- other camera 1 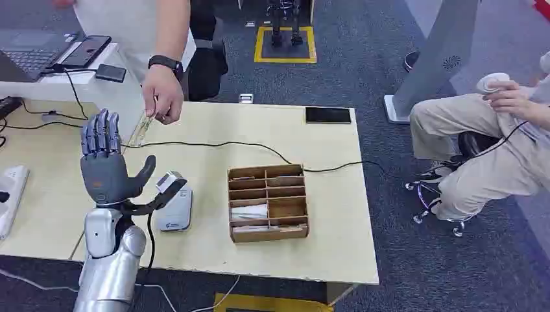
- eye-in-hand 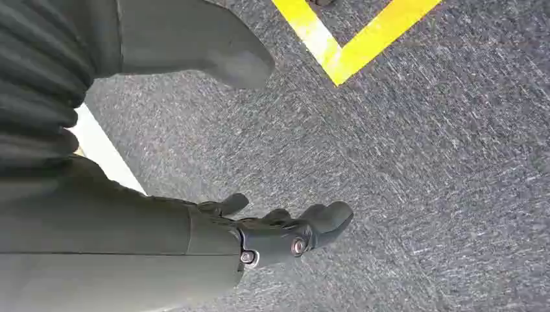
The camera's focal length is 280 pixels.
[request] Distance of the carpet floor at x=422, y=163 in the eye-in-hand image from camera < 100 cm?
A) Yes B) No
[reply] A
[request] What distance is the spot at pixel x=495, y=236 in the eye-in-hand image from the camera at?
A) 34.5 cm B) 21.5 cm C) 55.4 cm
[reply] C
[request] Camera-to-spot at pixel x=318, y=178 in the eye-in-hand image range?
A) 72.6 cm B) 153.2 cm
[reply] A
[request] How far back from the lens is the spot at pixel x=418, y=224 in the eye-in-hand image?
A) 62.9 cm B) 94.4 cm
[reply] A
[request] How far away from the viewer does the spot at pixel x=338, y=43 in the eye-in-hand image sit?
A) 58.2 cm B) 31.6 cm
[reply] A
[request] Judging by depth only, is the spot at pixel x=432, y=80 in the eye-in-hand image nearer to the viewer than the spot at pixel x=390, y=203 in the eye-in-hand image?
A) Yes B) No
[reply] A
